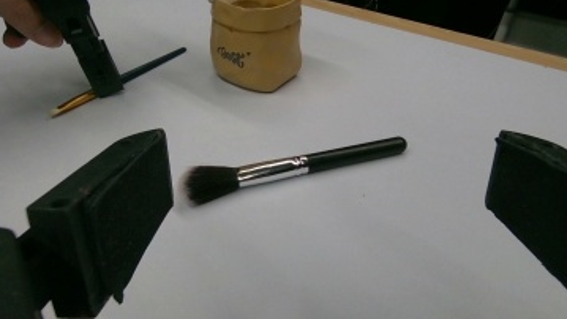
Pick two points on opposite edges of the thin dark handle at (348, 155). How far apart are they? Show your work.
True span ~ 7.0 cm
Endpoints: (308, 164), (406, 144)
Span in the image = sqrt((406 - 308)**2 + (164 - 144)**2) = 100 px
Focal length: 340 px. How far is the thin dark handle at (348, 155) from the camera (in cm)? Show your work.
Depth = focal length * true span / span in the image = 340 * 7.0 / 100 = 23.8 cm
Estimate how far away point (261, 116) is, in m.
0.281
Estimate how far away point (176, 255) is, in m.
0.181
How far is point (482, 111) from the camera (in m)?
0.290
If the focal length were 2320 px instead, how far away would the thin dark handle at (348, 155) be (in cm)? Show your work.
Depth = focal length * true span / span in the image = 2320 * 7.0 / 100 = 162.4 cm
